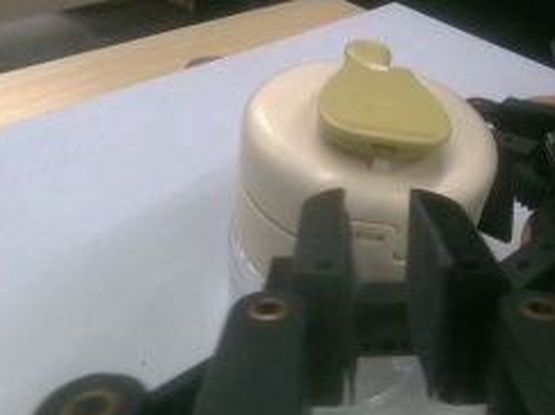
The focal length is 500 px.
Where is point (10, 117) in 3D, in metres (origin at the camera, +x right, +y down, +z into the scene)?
(-0.186, -0.064, 0.367)

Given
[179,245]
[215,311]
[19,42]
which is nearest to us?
[215,311]

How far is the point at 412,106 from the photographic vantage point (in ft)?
0.428

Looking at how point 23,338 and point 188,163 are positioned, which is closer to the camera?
point 23,338

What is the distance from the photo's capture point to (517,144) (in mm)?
170

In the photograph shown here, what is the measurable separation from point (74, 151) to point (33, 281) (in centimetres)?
9.9

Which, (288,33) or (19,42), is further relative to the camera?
(19,42)

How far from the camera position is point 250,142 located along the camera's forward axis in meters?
0.140

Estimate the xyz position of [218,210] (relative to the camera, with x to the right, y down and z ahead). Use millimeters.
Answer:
(-32, 2, 280)

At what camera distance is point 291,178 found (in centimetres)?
13.0

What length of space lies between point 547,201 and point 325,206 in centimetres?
9.1

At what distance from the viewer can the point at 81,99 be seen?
392mm

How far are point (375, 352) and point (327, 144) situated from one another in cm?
5.4

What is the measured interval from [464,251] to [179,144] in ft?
0.870

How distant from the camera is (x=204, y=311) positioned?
0.755ft

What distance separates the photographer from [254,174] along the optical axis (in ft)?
0.458

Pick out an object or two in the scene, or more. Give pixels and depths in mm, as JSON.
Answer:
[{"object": "olive flip lid", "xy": [382, 106], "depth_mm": 129}]

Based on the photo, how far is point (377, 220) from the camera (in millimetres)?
114
